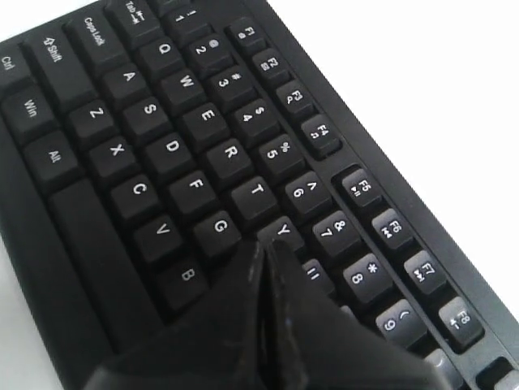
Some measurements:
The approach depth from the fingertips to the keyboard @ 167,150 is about 5.1cm.
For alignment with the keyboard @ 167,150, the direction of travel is left.
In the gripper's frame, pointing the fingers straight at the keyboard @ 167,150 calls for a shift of 3.7cm left and 2.9cm up.
